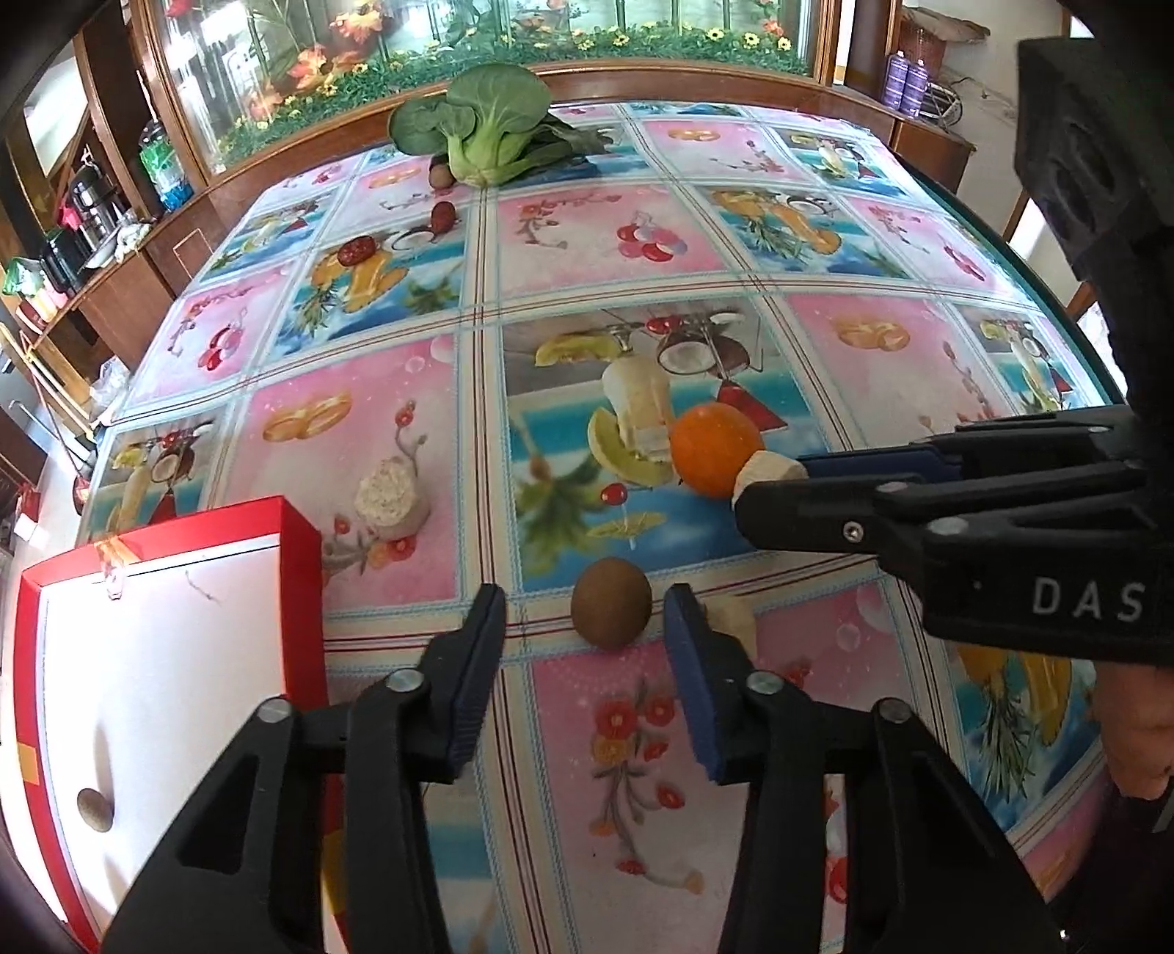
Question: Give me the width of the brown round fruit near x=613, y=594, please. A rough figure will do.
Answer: That'd be about 23 mm.

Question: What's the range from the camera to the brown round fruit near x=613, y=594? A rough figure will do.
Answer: 122 mm from the camera.

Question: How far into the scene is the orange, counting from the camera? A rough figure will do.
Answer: The camera is 136 mm from the orange.

